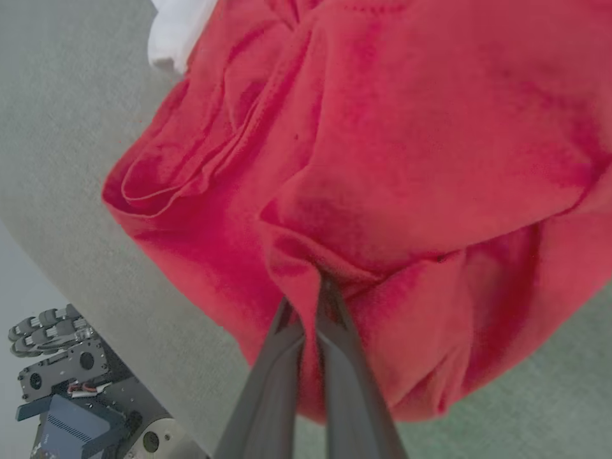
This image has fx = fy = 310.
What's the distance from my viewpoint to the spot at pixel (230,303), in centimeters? 11.4 centimeters
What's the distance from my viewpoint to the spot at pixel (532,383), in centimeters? 12.0 centimeters
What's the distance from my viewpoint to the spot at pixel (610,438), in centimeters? 11.2 centimeters
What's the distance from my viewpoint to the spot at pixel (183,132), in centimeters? 13.8 centimeters
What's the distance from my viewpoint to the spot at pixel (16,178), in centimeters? 21.4 centimeters
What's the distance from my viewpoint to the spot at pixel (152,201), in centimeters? 13.6 centimeters
